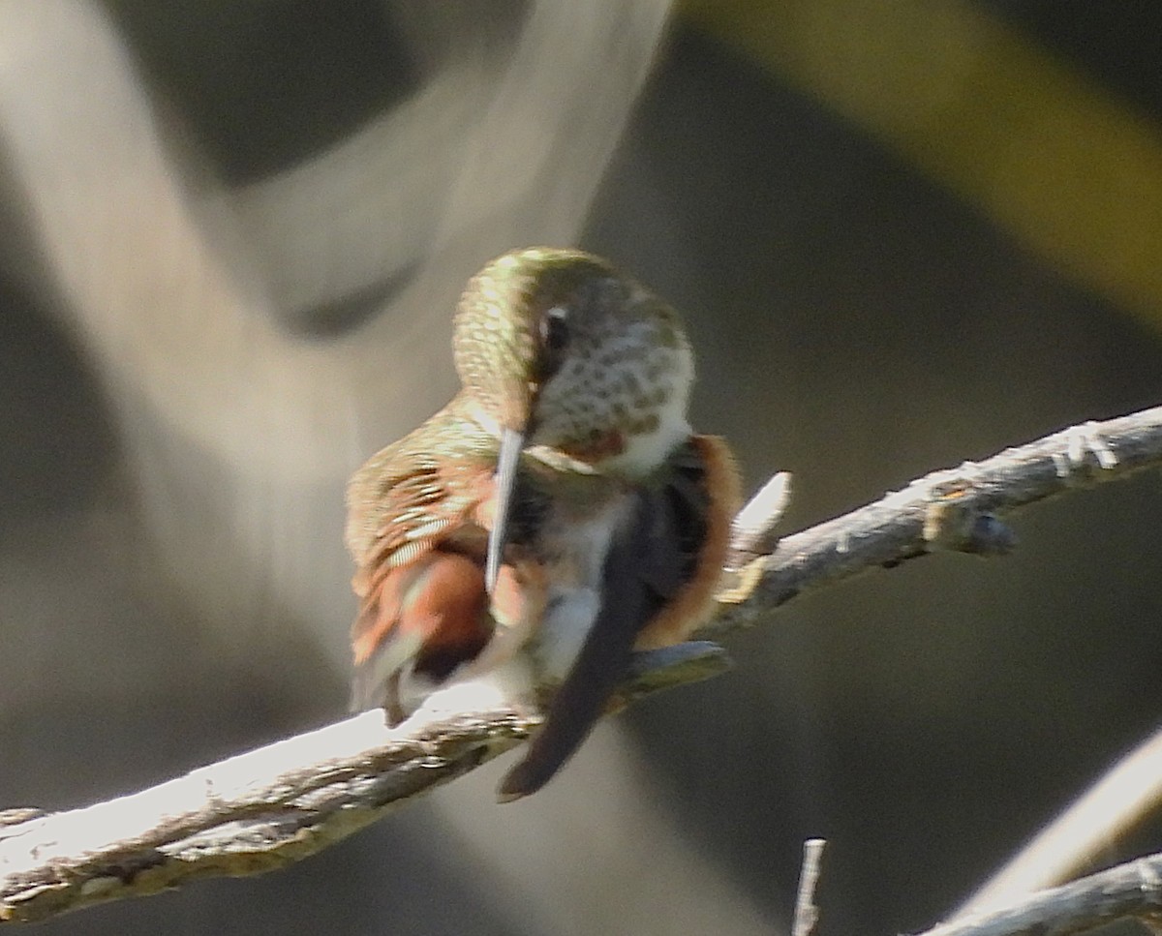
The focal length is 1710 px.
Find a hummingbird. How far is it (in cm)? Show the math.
Pixel: (540, 507)
Endpoints: (499, 796), (615, 271)
Apparent size = √((615 - 499)² + (796 - 271)²) = 538 px
Physical size ≈ 5.2 cm
Distance from the camera = focal length · physical size / apparent size = 1710 · 5.2 / 538 = 16.5 cm
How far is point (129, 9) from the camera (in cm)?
22.0
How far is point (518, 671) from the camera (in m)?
0.163
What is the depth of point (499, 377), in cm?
16.4
